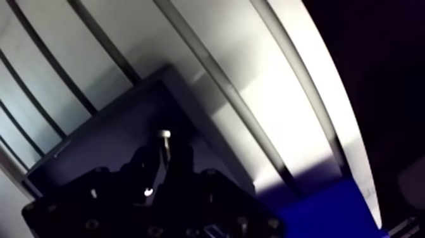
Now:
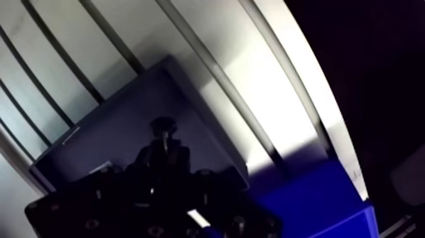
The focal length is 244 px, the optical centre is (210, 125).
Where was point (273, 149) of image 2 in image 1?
[283, 167]
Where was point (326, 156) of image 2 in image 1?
[340, 174]
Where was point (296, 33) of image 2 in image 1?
[315, 40]
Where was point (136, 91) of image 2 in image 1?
[131, 103]
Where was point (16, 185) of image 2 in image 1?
[12, 193]
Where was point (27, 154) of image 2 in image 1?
[22, 163]
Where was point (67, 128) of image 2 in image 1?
[60, 140]
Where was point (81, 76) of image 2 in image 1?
[72, 84]
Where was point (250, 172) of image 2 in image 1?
[257, 190]
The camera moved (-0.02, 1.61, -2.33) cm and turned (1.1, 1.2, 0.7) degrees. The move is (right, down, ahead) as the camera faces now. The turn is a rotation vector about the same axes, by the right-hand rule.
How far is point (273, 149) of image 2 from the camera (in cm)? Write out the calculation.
In image 1: (283, 167)
Lens distortion: too large to triangulate
Estimated depth ≈ 22.9 cm
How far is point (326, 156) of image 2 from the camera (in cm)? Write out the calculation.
In image 1: (340, 174)
Lens distortion: too large to triangulate
Estimated depth ≈ 22.1 cm
